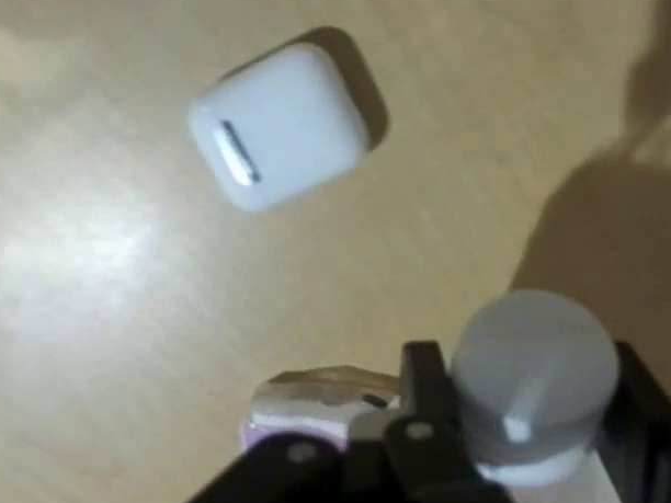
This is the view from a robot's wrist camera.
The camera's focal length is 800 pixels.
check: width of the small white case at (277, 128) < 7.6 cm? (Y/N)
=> Y
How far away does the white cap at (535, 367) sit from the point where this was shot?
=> 15.7 cm
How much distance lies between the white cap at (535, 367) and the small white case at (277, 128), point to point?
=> 13.8 cm
